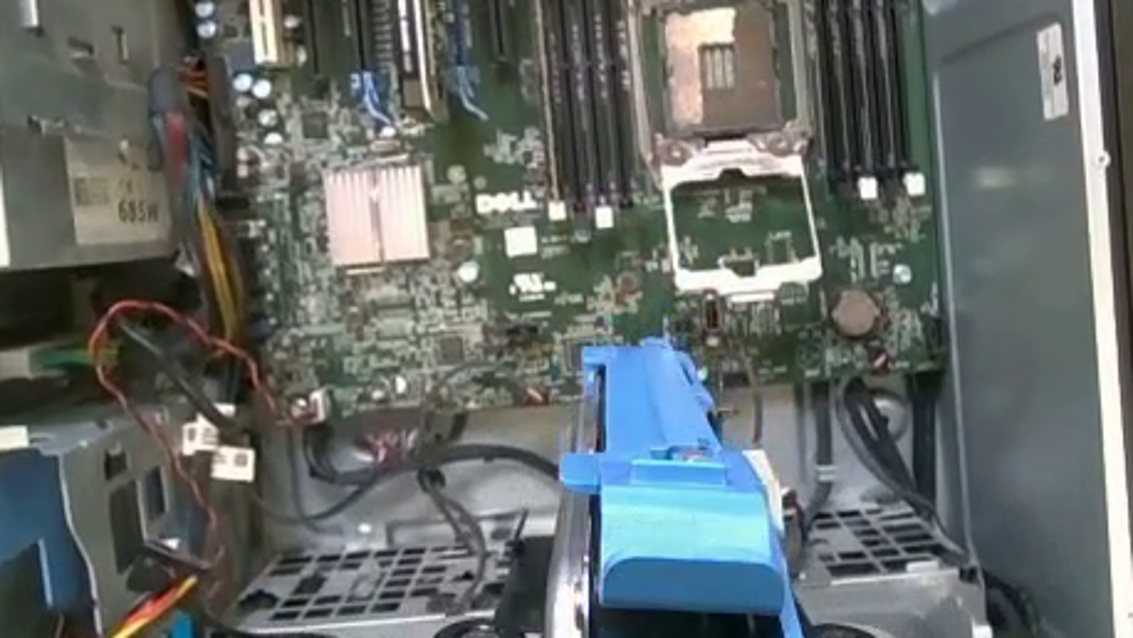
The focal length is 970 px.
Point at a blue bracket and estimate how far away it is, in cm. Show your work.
Location: (688, 532)
Edge pixels: (598, 592), (788, 578)
Apparent size = sqrt((788 - 598)^2 + (592 - 578)^2) = 191 px
Physical size: about 1.9 cm
Depth = focal length * physical size / apparent size = 970 * 1.9 / 191 = 9.6 cm
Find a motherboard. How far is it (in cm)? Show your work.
Location: (560, 30)
Edge pixels: (215, 80), (918, 28)
Apparent size = sqrt((918 - 215)^2 + (80 - 28)^2) = 705 px
Physical size: about 31.5 cm
Depth = focal length * physical size / apparent size = 970 * 31.5 / 705 = 43.3 cm
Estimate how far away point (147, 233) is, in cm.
39.3
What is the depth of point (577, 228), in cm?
43.7
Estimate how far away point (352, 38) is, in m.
0.434
